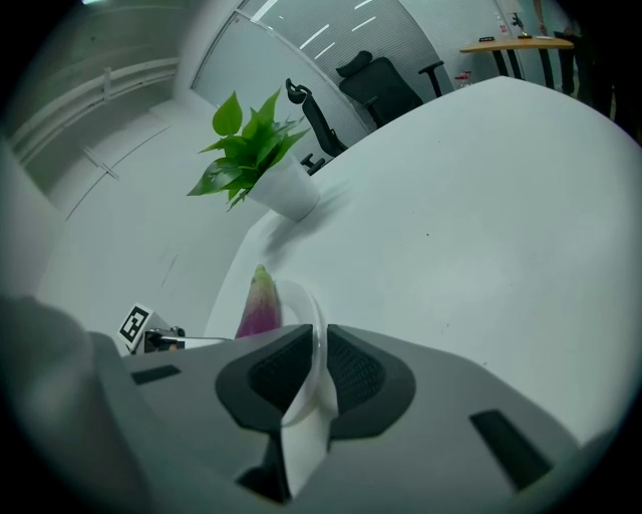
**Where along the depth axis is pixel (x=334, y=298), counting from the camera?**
132 mm, roughly.

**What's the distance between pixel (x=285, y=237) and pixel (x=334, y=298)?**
My estimate is 183 mm.

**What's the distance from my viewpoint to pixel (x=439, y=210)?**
Pixel (x=439, y=210) sits about 100 mm away.

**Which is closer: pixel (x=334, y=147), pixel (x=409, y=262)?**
Looks like pixel (x=409, y=262).

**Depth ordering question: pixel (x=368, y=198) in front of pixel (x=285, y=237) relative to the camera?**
Yes

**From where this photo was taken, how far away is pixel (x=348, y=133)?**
1461 mm from the camera.

